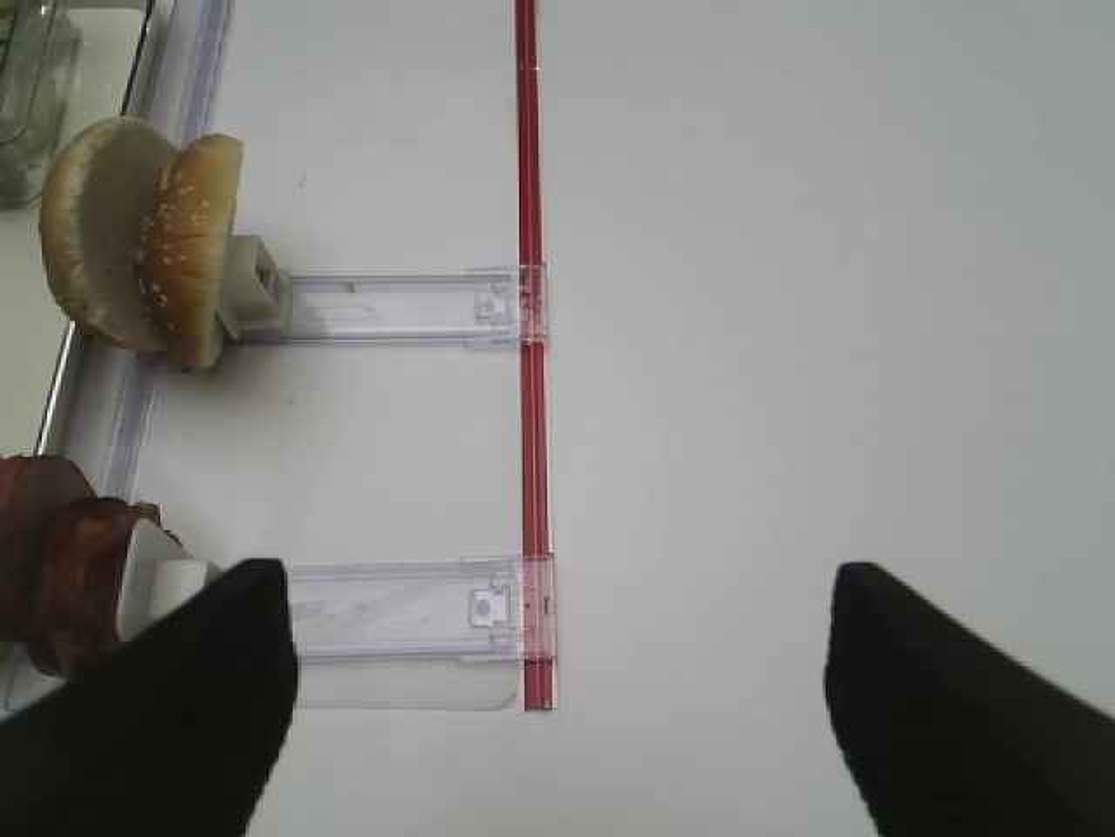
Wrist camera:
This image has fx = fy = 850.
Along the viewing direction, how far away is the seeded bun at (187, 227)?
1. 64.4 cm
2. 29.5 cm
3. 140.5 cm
2.
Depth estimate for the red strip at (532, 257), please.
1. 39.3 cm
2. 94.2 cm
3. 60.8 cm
1.
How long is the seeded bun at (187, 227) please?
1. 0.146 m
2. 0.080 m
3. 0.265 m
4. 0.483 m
2.
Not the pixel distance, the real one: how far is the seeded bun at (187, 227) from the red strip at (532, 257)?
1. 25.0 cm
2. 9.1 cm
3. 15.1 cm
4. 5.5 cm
3.
